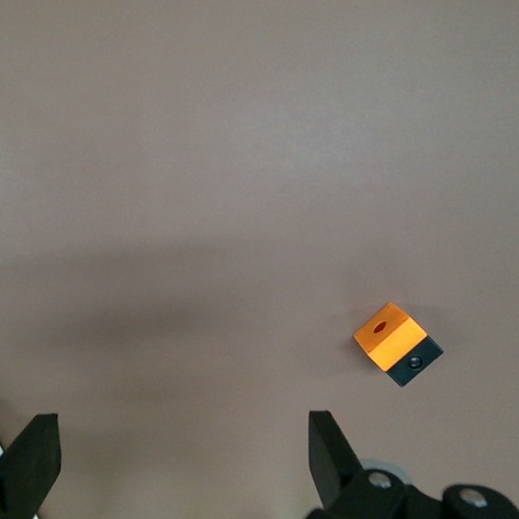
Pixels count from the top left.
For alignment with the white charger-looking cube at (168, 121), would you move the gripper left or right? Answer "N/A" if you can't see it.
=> N/A
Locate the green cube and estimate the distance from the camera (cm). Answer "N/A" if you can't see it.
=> N/A
